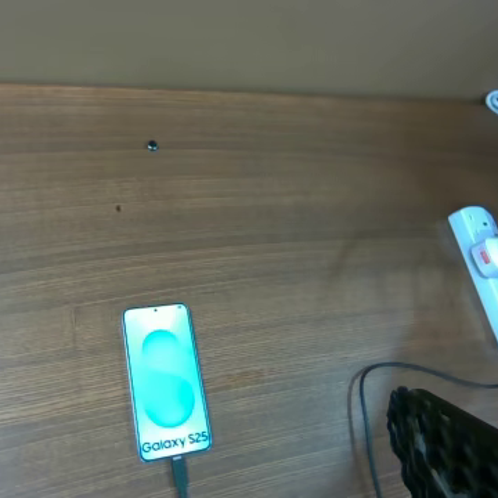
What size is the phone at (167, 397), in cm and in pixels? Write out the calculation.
Actual size ~ 14.2 cm
Endpoints: (155, 306), (176, 454)
Apparent size = sqrt((176 - 155)**2 + (454 - 306)**2) = 149 px
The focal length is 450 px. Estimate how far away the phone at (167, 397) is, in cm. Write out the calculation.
Depth = focal length * actual size / apparent size = 450 * 14.2 / 149 = 42.9 cm
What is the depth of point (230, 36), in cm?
53.3
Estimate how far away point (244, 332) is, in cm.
48.7
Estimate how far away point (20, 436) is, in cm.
39.3
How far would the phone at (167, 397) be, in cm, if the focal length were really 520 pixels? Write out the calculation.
Depth = focal length * actual size / apparent size = 520 * 14.2 / 149 = 49.6 cm
